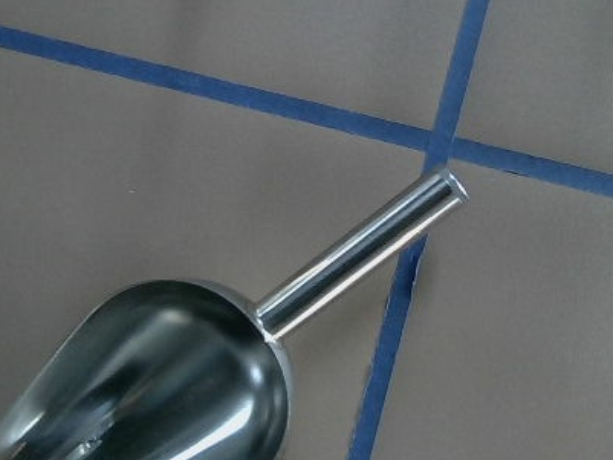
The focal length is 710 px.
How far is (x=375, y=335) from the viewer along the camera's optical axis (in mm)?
322

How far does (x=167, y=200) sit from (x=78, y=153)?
4.8cm

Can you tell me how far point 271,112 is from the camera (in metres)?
0.330

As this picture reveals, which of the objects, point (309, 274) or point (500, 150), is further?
point (500, 150)

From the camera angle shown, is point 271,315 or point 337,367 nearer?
point 271,315

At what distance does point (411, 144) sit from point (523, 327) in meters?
0.098

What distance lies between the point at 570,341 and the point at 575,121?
0.328ft

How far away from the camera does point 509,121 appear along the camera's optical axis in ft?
1.061

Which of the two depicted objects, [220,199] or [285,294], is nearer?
[285,294]

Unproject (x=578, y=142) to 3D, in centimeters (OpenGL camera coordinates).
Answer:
(12.4, 4.0, -32.1)

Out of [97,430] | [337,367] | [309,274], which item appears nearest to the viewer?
[309,274]

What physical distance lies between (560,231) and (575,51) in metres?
0.083

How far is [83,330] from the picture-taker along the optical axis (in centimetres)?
29.4

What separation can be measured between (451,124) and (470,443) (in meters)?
0.145

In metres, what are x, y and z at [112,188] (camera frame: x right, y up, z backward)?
(-0.091, 0.019, -0.333)

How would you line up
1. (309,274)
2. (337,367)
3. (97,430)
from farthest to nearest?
(337,367) > (97,430) > (309,274)

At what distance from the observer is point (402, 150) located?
0.326 meters

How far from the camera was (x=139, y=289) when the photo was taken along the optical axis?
11.33 inches

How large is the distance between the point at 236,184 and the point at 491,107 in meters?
0.123

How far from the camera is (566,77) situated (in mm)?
323

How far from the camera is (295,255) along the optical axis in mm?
327

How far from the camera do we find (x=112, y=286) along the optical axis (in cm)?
33.2

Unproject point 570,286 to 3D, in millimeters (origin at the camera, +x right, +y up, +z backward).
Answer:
(119, -26, -318)
